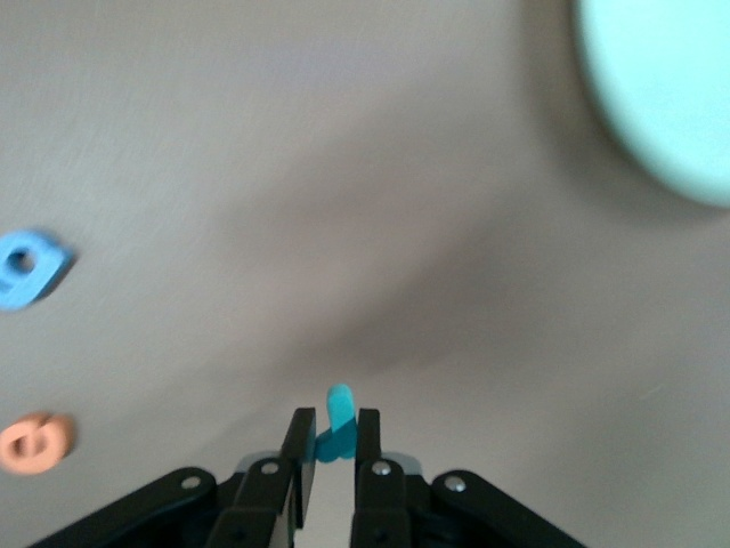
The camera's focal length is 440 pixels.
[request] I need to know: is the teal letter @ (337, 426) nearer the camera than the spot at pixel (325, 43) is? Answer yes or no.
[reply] Yes.
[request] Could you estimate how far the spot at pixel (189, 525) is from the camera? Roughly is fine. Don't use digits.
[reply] Four inches.
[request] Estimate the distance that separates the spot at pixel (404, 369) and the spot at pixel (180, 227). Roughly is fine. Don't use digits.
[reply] Five inches.
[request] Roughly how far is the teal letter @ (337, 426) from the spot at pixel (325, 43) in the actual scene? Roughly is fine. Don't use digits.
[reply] Six inches.
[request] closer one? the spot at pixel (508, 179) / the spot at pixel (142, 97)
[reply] The spot at pixel (142, 97).
